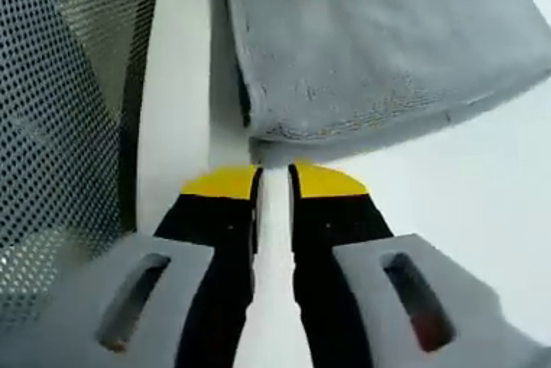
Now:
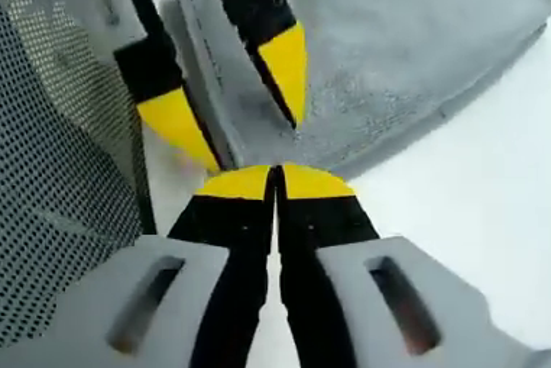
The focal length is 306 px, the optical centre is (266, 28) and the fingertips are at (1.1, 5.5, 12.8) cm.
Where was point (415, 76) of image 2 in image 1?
[433, 72]
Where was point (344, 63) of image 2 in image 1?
[372, 37]
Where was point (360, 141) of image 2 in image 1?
[375, 116]
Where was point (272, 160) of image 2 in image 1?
[285, 115]
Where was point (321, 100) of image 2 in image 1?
[344, 64]
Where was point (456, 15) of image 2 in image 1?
[478, 30]
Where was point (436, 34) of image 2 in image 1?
[458, 41]
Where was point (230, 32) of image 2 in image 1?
out of view
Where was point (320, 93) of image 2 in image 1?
[344, 58]
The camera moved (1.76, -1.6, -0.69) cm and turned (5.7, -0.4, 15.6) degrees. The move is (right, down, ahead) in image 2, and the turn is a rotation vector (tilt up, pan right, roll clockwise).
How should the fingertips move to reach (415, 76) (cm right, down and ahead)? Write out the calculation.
Match in image 1: (433, 72)
Lens distortion: too large to triangulate
Depth ~ 18.0 cm
Right of the camera ~ 9.7 cm
Down from the camera ~ 3.1 cm
Offset = (right, down, depth) - fingertips = (9.7, 3.1, 18.0) - (1.1, 5.5, 12.8) = (8.6, -2.4, 5.2) cm
Would the fingertips close on that exact spot? no
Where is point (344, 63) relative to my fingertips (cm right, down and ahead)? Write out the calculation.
Match in image 1: (372, 37)
Lens distortion: small
Without the rotation = (372, 37) rotated by (-5.7, 0.4, -15.6) degrees = (377, 38)
Disparity in x = 377 - 344 = 33 px
Pixels from centre = 377 - 266 = 111 px
Depth = (focal length * move right - pixels from centre * move ahead) / disparity = (306 * 1.76 - 111 * (-0.69)) / 33 = (538.56 - (-76.59)) / 33 = 615.15 / 33 = 18.6 cm
Right of the camera = (x - centre x) * depth / focal length = (344 - 266) * 18.6 / 306 = 4.7 cm
Down from the camera = (y - centre y) * depth / focal length = (63 - 28) * 18.6 / 306 = 2.1 cm
Offset = (right, down, depth) - fingertips = (4.7, 2.1, 18.6) - (1.1, 5.5, 12.8) = (3.6, -3.4, 5.8) cm
Would the fingertips close on that exact spot? no
